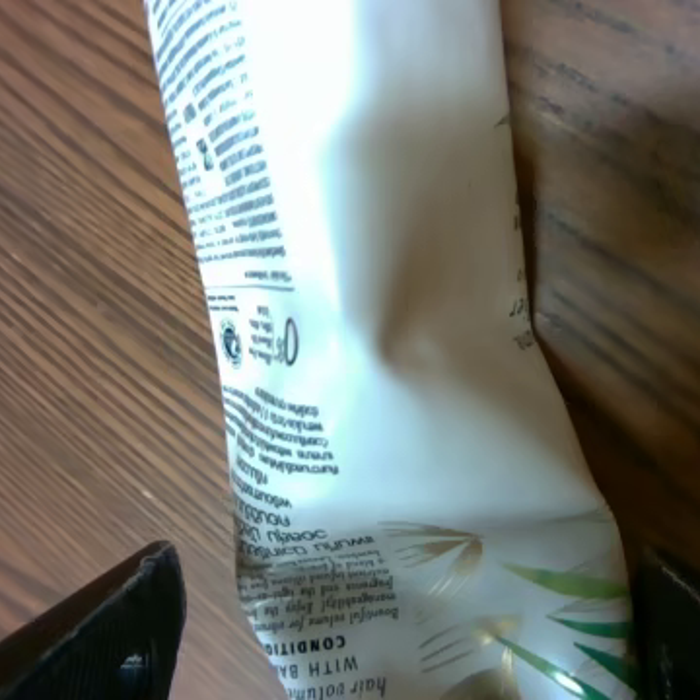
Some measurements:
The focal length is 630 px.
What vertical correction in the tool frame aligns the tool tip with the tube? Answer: up by 11 millimeters
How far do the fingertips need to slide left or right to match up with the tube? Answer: right by 4 millimeters
